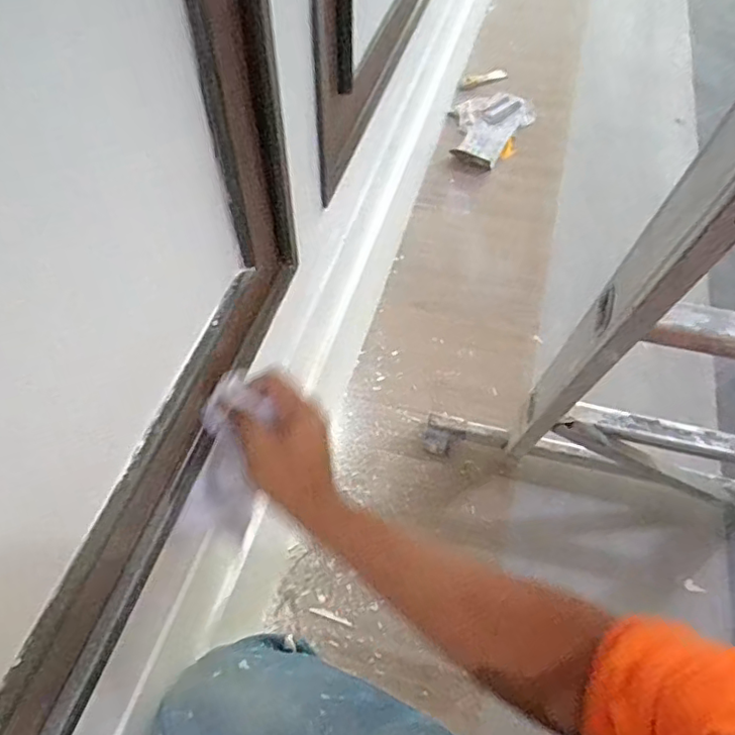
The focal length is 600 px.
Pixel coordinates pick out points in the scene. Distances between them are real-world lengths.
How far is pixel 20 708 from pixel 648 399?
1.030m

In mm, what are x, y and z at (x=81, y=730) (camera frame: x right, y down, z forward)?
(-220, 279, 460)

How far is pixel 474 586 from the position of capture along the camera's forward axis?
40.9 centimetres

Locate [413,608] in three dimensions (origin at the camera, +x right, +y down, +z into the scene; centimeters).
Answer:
(3.2, 16.9, 42.0)

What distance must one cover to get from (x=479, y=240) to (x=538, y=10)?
1.053 m

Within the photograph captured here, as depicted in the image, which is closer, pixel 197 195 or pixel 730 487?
pixel 197 195

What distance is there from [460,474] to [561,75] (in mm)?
1118

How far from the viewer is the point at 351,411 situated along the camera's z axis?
0.983m

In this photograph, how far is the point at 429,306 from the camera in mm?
1102

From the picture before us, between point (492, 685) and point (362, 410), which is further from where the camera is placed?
point (362, 410)

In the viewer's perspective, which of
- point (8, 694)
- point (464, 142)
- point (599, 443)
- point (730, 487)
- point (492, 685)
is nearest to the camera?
point (8, 694)

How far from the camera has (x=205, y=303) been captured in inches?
17.93

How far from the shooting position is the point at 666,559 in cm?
82.5

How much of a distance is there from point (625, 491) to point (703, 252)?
60.6 cm

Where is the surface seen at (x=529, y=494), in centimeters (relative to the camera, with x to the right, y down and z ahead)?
(23.6, 18.4, 87.2)

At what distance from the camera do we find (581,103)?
4.698 feet

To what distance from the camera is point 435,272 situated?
1.145 m

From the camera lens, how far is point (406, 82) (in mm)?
1015

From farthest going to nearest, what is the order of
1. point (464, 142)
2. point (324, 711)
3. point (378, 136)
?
point (464, 142) > point (378, 136) > point (324, 711)

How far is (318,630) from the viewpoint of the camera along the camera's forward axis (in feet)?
2.583

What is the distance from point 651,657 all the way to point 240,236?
396mm

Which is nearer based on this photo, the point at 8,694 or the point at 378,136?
the point at 8,694

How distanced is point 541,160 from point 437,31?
373 millimetres
